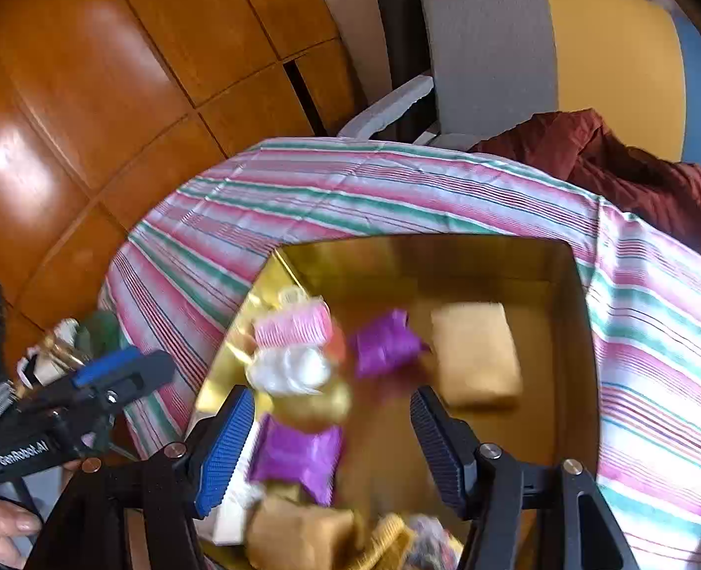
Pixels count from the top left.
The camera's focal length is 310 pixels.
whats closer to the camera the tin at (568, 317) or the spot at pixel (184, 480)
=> The spot at pixel (184, 480).
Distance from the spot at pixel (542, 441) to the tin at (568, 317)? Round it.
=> Roughly 0.09 m.
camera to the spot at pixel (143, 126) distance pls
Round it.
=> Roughly 0.61 m.
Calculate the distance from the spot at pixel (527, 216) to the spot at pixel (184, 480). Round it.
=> Roughly 0.35 m.
